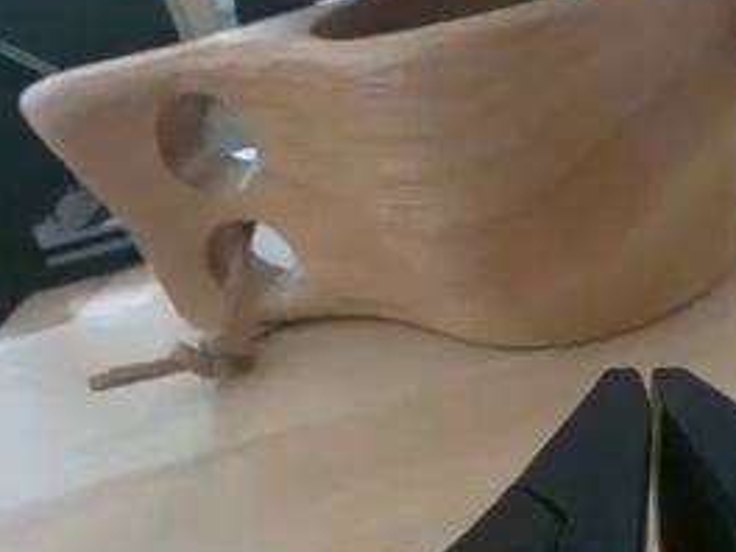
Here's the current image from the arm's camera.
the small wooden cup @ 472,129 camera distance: 144mm.
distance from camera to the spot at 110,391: 217mm.
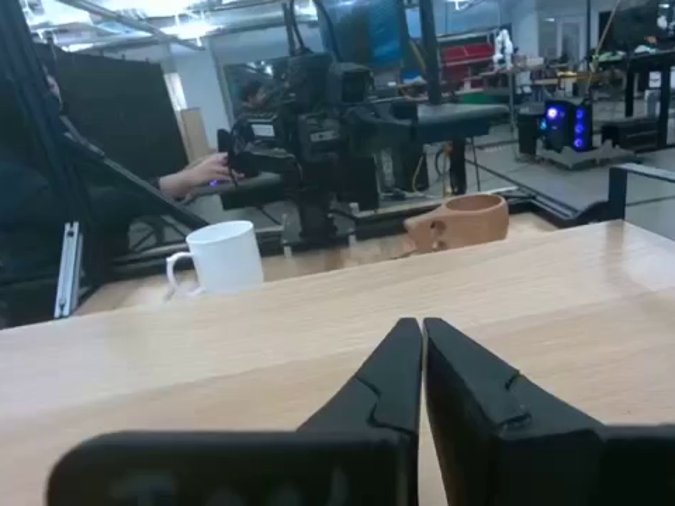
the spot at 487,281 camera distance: 205mm.
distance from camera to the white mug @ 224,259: 574mm.
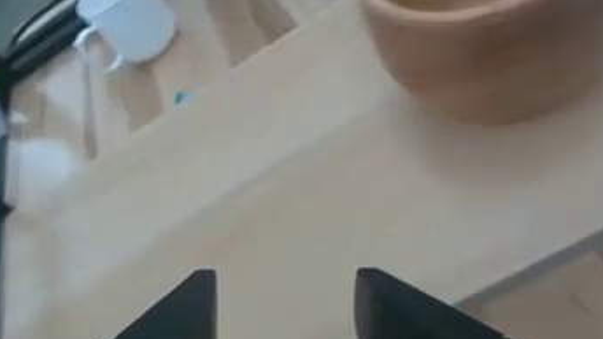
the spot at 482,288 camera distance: 205mm.
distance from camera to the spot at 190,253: 270mm.
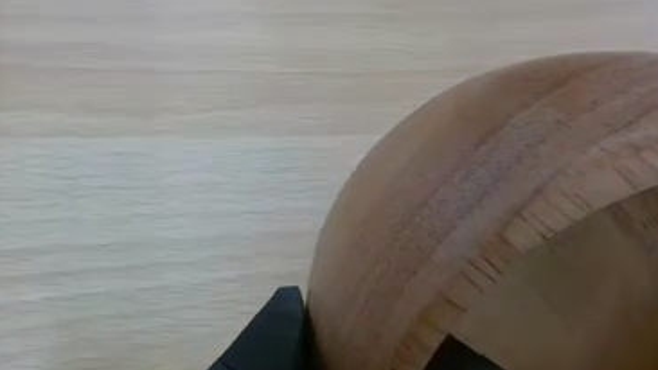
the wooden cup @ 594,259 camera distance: 125mm.
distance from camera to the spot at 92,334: 144mm.
